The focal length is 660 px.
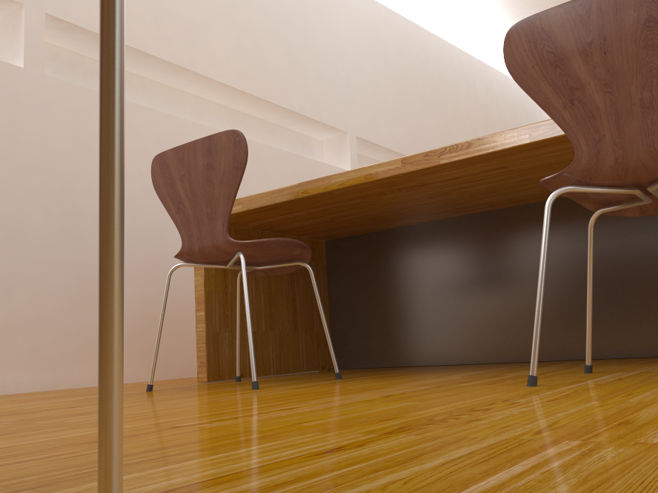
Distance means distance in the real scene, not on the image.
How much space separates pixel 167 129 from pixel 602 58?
222cm

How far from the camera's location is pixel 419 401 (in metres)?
1.02

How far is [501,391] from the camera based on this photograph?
1105mm

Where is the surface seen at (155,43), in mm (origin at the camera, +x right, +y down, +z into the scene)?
(-801, -942, 3027)

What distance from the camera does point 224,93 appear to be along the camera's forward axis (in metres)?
3.50

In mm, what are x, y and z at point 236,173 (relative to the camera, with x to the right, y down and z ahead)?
(-247, -196, 1757)

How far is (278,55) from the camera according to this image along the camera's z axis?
3.77 metres

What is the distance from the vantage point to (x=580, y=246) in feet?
7.35

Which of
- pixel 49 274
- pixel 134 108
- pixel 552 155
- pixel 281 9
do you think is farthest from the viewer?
pixel 281 9

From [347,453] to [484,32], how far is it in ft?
21.4

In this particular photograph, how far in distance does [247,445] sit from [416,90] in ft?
15.8

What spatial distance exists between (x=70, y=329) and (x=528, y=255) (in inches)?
67.5

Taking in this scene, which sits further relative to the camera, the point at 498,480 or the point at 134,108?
the point at 134,108

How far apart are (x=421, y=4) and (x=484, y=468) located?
5.84 m

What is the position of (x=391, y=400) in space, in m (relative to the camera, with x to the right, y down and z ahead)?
(0.10, 0.25, 1.06)

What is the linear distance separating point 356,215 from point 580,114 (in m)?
1.24

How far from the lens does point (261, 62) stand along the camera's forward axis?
364 cm

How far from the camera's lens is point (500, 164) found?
5.93ft

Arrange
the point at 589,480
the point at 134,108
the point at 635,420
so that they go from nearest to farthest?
the point at 589,480
the point at 635,420
the point at 134,108

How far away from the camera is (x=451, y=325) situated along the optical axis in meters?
2.50

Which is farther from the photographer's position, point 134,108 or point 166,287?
point 134,108

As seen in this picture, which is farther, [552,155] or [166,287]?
[166,287]

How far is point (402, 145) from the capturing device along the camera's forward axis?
4.85 m
